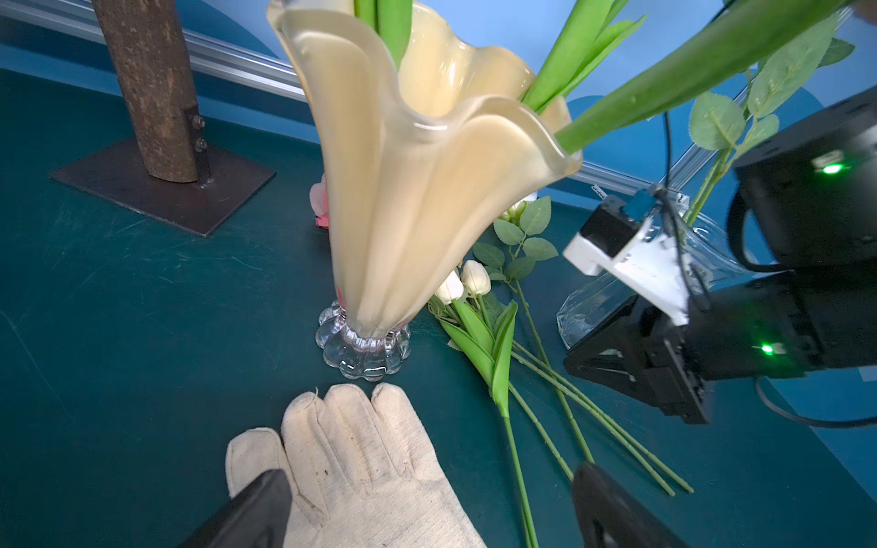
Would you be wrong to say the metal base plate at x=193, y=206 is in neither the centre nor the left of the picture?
Yes
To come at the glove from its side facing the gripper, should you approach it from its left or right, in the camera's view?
Right
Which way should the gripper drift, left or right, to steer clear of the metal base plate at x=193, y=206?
Right
